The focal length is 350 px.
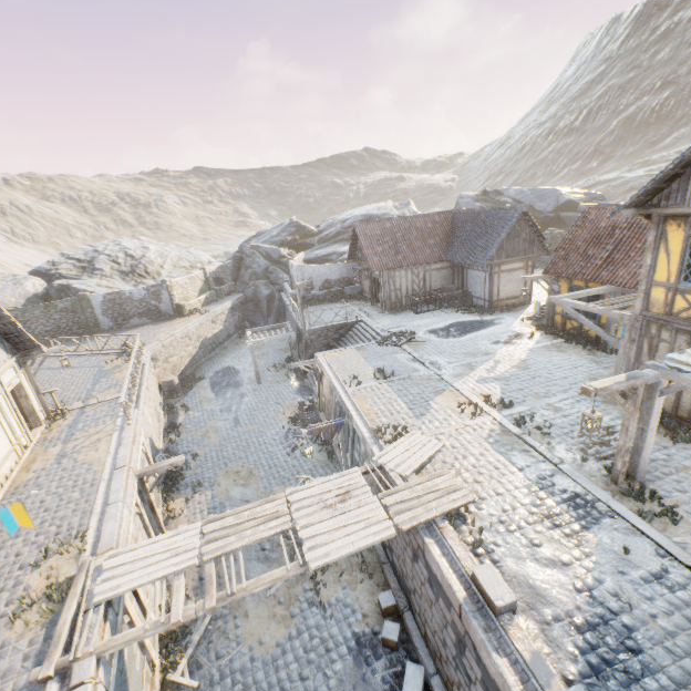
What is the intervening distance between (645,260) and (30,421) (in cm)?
2261

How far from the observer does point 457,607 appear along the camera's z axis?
21.7ft

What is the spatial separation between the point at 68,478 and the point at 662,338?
61.4 ft

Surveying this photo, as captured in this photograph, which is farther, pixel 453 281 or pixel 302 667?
pixel 453 281

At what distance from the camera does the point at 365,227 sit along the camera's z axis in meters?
25.2

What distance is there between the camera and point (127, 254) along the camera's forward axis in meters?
36.9

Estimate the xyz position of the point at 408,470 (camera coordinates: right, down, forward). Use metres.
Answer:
(1.70, 3.39, 9.62)

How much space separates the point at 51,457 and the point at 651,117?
11230 centimetres

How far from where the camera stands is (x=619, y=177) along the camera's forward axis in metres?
53.0

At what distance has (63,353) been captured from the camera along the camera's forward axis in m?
24.0

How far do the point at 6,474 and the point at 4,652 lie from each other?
6802 mm

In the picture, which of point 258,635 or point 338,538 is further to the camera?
point 258,635

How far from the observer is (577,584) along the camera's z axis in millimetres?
6590

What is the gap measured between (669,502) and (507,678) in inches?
227

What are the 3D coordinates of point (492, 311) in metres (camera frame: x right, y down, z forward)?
(9.18, -2.12, 22.22)

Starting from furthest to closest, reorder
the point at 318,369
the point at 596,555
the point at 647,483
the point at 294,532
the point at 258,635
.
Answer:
the point at 318,369, the point at 294,532, the point at 258,635, the point at 647,483, the point at 596,555

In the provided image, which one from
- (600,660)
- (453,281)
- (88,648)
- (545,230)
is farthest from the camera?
(545,230)

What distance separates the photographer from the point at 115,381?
18.5m

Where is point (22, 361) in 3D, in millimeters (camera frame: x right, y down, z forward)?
(-12995, 645, 14219)

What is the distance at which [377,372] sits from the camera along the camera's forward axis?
1606 centimetres

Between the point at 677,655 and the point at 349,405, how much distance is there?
9751 millimetres

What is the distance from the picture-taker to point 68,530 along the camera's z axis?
9.19 m

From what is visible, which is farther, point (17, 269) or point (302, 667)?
point (17, 269)
